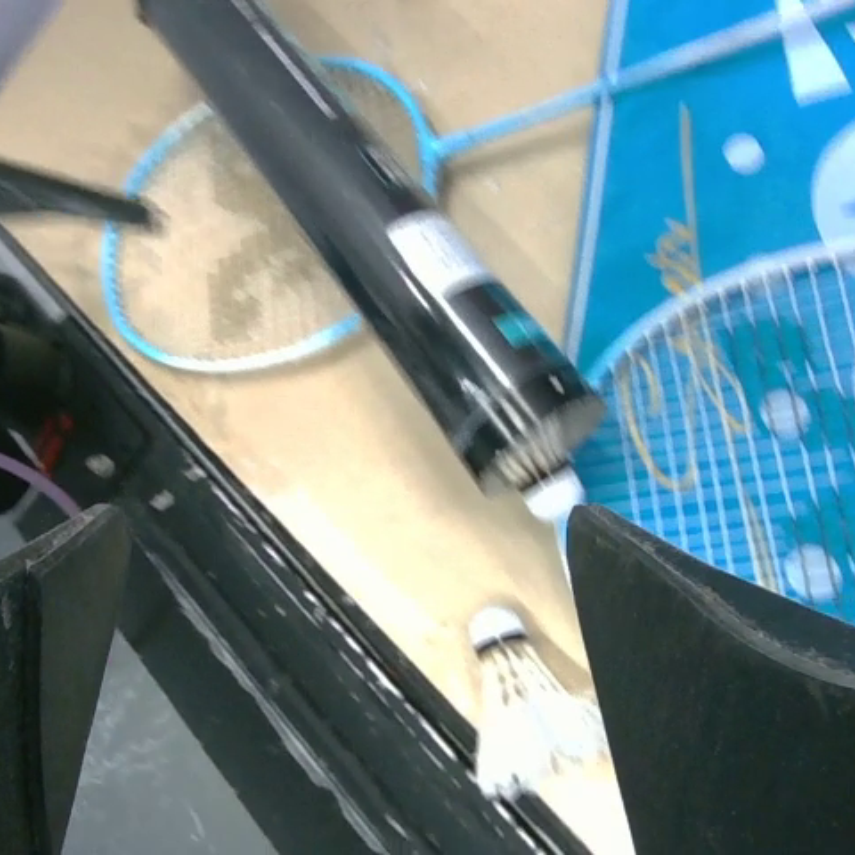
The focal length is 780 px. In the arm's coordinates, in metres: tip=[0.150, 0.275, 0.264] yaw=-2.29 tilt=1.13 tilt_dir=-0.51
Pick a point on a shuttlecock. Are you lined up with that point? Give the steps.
Shuttlecock: at (542, 738)
Going straight down, the gripper lands at: (567, 561)
Offset right in the picture ≈ -0.009 m
Offset up in the picture ≈ -0.077 m
Picture right, in the arm's axes = (cos(yaw), sin(yaw)) = (cos(-2.29), sin(-2.29)) = (-0.659, -0.752)
Picture up, in the arm's axes = (-sin(yaw), cos(yaw)) = (0.752, -0.659)
Move = offset right × picture right + offset up × picture up = -0.009 × (-0.659, -0.752) + (-0.077) × (0.752, -0.659) = (-0.052, 0.058) m
New position = tip + move = (0.150, 0.275) + (-0.052, 0.058) = (0.098, 0.333) m
Distance to move = √((-0.052)² + 0.058²) = 0.078 m
Lined up (within 0.02 m)? 0.078 ≥ 0.02, so no
